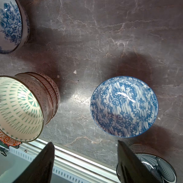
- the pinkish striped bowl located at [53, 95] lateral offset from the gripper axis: left 6 centimetres
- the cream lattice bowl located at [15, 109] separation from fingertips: 20 centimetres
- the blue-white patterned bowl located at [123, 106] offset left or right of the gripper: right 9 centimetres
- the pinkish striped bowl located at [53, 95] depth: 20 centimetres
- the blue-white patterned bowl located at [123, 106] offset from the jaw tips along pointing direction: 13 centimetres
